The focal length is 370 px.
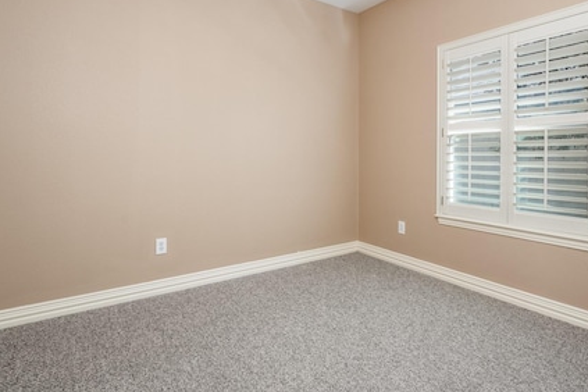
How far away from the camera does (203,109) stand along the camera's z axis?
2930mm

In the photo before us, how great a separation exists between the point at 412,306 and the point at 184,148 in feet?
6.58

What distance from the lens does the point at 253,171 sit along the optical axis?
10.6 ft

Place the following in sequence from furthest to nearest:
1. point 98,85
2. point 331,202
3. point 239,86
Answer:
point 331,202
point 239,86
point 98,85

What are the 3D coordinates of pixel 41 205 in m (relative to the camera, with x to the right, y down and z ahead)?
(-1.53, 0.03, 2.46)

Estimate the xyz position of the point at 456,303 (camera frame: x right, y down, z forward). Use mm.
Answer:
(1124, 724, 2516)

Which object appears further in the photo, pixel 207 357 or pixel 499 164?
pixel 499 164

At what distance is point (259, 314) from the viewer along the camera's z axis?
248 centimetres

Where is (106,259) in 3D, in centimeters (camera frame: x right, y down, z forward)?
(-124, 40, 270)

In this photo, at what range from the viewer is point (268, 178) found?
331 cm

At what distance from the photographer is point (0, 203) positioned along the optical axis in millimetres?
2361

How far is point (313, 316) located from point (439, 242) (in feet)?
4.18

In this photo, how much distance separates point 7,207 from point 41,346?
828 millimetres

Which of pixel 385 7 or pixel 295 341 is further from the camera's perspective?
pixel 385 7

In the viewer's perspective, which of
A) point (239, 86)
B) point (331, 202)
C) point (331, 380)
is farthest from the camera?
point (331, 202)

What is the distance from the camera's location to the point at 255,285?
2.99m

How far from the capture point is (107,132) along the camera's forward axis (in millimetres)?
2611

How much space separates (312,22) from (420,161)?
166 centimetres

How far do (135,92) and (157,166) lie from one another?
54 cm

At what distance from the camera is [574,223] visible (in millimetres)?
2112

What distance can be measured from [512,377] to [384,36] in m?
2.90

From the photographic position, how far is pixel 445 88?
2824 mm

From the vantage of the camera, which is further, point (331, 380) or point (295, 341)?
point (295, 341)
